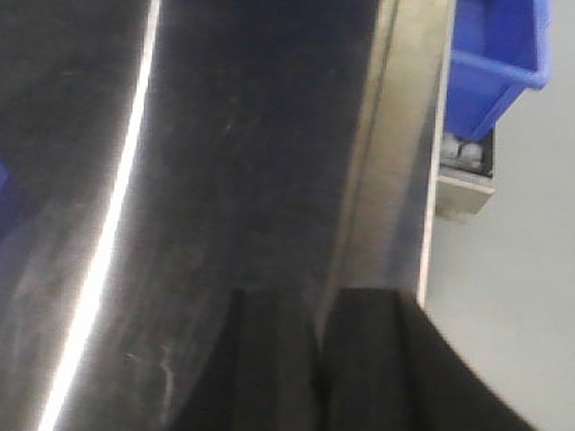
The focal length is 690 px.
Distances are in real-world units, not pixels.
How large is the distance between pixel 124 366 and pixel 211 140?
10.2 cm

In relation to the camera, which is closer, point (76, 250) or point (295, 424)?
point (295, 424)

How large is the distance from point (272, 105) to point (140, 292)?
0.343ft

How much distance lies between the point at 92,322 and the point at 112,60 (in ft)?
0.426

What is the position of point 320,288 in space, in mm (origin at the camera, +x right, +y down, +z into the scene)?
(13, 28, 268)

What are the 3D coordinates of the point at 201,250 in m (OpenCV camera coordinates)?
(-0.034, 0.013, 0.274)

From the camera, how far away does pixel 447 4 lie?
1.170 feet

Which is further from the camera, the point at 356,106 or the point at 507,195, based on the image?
the point at 507,195

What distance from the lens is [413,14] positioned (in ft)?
1.150

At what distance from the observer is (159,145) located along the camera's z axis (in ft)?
0.981

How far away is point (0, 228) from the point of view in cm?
27.6

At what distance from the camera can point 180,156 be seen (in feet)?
0.973

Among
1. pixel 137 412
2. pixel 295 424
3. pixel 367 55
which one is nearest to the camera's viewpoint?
pixel 295 424

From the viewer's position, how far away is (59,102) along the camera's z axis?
0.308 meters

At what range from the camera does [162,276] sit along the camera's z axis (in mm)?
268

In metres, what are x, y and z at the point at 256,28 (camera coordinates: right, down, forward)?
(-0.016, -0.094, 0.339)

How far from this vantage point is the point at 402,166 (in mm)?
300

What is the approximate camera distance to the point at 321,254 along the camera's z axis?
0.276m

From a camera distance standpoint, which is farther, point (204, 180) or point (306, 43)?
point (306, 43)

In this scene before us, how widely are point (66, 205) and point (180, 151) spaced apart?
0.167 feet

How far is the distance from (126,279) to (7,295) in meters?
0.042

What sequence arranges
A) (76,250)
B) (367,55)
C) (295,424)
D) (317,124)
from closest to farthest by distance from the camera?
1. (295,424)
2. (76,250)
3. (317,124)
4. (367,55)

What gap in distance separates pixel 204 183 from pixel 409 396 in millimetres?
212
